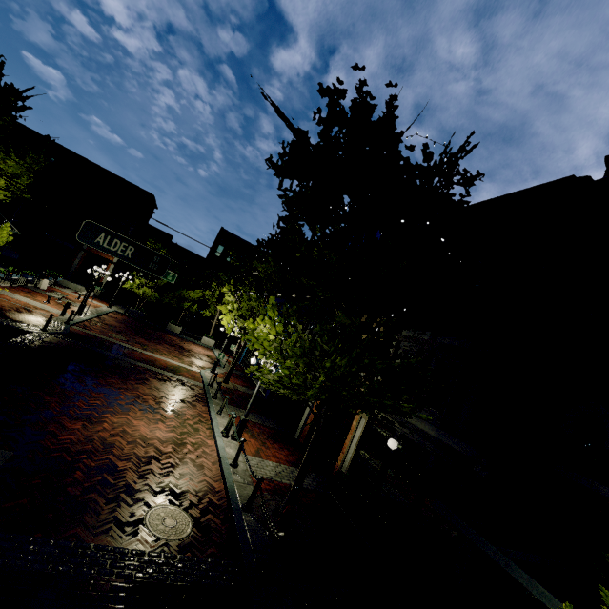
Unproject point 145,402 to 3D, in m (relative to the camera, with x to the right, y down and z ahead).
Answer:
(-6.05, 3.75, 11.67)

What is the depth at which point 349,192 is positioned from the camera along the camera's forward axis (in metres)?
7.30

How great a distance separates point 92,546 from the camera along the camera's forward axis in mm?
5125

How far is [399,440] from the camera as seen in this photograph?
9772 millimetres

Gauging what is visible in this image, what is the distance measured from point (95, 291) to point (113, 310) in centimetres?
816

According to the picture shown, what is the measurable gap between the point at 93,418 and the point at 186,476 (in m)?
3.36

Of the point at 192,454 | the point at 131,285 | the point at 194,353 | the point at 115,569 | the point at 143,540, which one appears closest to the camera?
the point at 115,569

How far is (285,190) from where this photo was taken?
24.7 feet

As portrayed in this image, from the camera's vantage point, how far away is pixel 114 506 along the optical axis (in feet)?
20.2

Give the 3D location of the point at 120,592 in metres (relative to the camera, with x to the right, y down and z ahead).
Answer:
(-2.76, 4.34, 4.61)

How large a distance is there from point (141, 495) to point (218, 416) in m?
6.48

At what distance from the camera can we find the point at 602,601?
17.3 feet

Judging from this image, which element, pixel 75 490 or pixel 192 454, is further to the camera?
pixel 192 454

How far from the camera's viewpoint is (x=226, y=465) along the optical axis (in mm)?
9364

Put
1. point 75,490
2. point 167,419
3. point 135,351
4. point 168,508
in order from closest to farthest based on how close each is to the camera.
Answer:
point 75,490, point 168,508, point 167,419, point 135,351

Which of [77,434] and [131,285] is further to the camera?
[131,285]

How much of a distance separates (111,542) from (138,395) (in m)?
7.48

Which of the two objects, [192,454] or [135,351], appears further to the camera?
[135,351]

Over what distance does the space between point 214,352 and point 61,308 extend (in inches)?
506

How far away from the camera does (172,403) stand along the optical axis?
41.9 ft

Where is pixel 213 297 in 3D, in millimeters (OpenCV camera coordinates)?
(-9219, -703, 31319)

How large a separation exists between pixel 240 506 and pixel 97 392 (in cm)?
678

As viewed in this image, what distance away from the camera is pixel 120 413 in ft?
32.9
